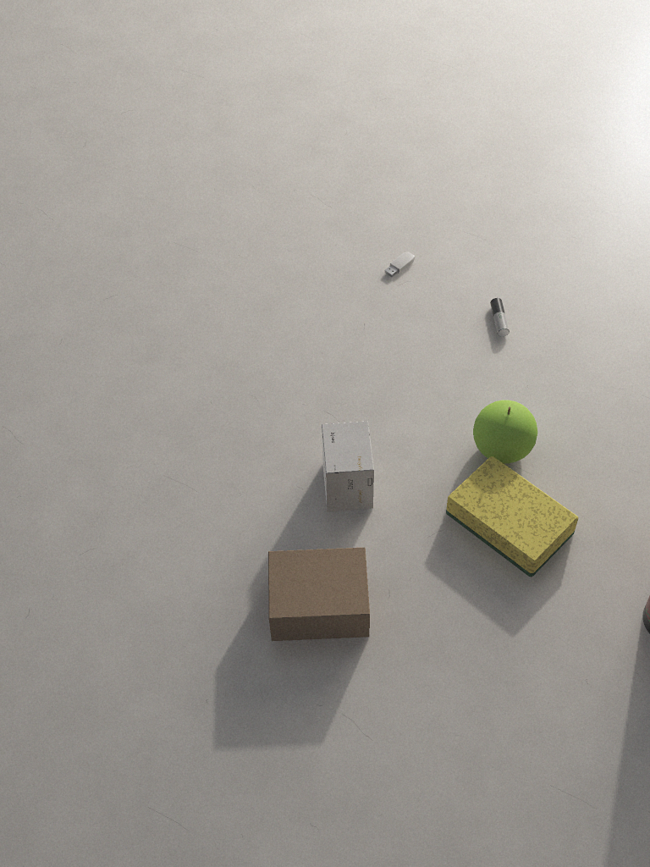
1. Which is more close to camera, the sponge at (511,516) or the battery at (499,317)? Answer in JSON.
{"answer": "sponge"}
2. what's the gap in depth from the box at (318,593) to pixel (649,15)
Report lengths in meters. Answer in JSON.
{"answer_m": 0.633}
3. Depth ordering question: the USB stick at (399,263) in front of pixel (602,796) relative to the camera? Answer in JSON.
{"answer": false}
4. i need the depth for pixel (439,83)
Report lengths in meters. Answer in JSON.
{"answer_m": 1.624}
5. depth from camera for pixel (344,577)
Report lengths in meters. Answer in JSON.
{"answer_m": 1.090}
